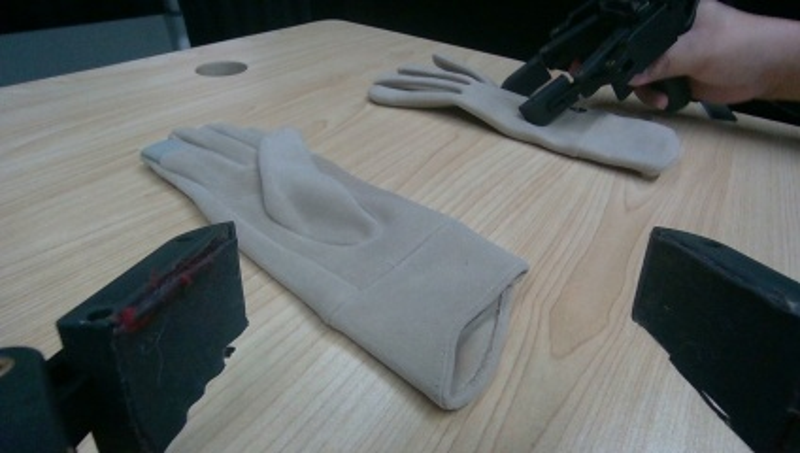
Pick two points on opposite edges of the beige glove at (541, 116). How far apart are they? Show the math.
Physical size ~ 23.6 cm
Edges: (393, 75), (678, 154)
Size in the image = sqrt((678 - 393)**2 + (154 - 75)**2) = 296 px
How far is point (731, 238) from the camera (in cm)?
22.6
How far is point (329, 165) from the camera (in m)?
0.27
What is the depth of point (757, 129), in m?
0.35
